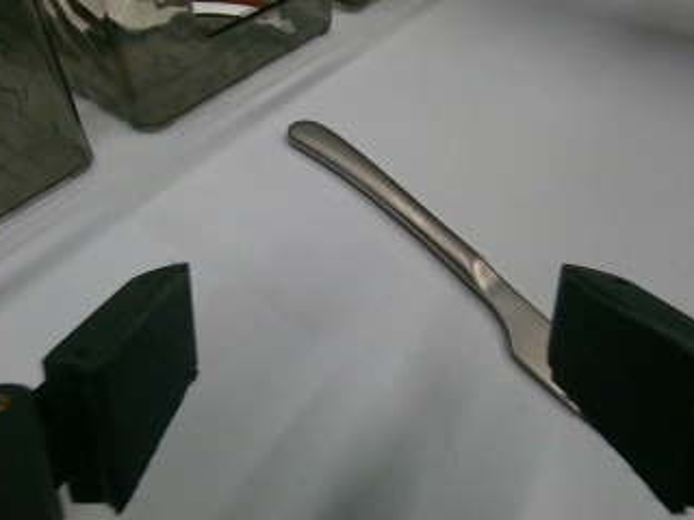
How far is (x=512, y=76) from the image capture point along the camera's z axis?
28.3cm

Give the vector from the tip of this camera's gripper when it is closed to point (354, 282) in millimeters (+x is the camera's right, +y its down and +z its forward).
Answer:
(-4, 2, 57)

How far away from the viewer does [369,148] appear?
0.727ft

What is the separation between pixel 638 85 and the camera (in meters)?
0.29

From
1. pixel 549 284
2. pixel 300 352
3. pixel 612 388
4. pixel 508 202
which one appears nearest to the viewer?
pixel 612 388

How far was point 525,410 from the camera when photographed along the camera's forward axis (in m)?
0.14

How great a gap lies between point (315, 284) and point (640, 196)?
0.531 ft

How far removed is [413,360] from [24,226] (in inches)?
5.86

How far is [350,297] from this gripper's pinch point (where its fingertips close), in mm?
53

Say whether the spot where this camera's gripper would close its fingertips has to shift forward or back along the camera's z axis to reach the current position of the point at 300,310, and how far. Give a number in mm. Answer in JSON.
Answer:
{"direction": "forward", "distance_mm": 47}

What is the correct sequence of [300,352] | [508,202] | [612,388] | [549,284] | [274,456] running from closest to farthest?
[612,388] < [274,456] < [300,352] < [549,284] < [508,202]

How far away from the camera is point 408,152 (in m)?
0.22

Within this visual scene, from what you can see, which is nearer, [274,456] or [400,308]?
[274,456]

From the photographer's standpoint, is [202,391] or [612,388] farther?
[202,391]

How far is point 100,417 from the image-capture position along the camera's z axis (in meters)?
0.06

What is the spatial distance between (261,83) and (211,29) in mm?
43

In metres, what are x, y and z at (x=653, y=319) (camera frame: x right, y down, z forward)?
(0.048, 0.009, 0.074)

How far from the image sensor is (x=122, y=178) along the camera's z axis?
191mm

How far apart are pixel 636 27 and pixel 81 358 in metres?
0.43

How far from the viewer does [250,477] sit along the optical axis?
0.12m

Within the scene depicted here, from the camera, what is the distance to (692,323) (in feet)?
0.24

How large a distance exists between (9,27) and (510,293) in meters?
0.18

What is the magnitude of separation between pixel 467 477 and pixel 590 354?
0.06 meters

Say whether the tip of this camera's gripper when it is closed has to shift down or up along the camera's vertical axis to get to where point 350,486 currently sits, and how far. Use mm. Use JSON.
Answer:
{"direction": "down", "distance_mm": 54}

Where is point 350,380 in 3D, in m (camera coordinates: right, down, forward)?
(0.001, 0.037, 0.145)

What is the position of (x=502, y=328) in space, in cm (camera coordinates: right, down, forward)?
(5.3, 2.4, 16.4)
